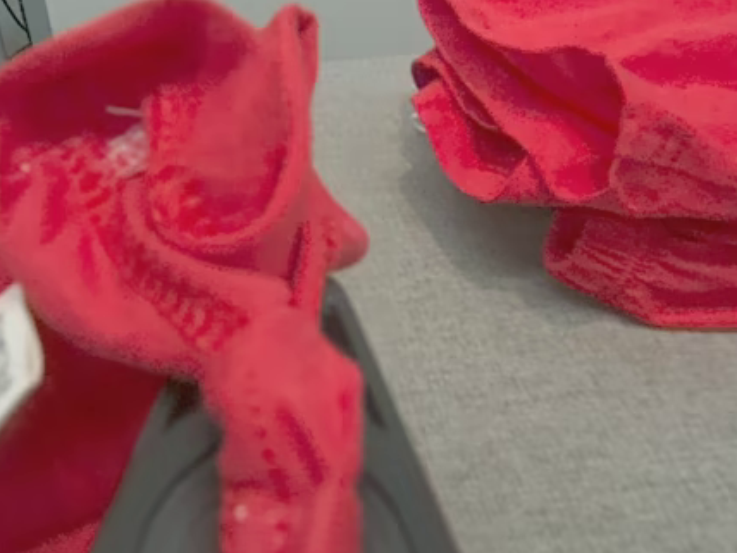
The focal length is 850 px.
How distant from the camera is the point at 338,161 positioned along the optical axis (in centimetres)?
30.1

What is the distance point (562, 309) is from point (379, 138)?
0.362 ft

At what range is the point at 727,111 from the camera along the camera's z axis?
260 millimetres

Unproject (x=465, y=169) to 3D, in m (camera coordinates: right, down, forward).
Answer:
(0.028, -0.032, 0.248)

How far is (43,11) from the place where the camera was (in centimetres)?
63.4

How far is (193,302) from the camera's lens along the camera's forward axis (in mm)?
84

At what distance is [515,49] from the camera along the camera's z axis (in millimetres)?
231

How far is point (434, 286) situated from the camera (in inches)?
9.60

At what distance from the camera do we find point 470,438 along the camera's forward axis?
0.661 feet

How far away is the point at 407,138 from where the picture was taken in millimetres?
315

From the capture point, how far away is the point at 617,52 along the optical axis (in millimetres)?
262

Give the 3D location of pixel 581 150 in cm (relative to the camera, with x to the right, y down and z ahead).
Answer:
(5.4, -3.3, 22.3)

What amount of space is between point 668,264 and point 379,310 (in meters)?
0.076

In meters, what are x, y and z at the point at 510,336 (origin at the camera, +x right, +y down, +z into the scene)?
(0.037, 0.016, 0.229)
